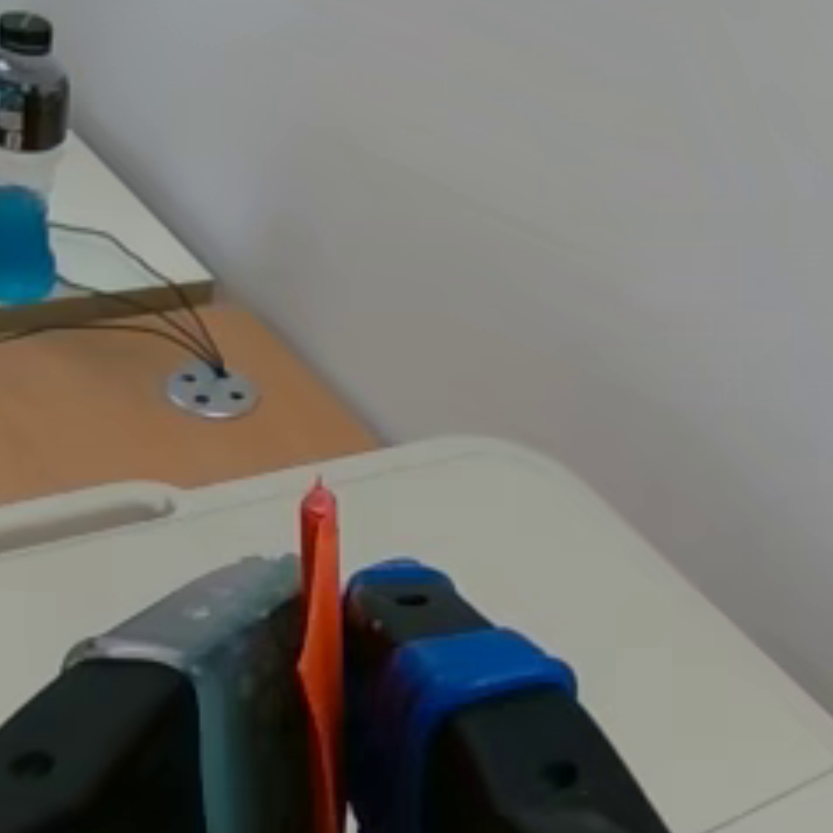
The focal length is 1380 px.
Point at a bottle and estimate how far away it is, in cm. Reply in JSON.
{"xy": [15, 82], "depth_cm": 100.1}
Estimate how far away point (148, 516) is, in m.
0.643
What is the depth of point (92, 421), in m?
1.039
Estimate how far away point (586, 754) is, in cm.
9.3
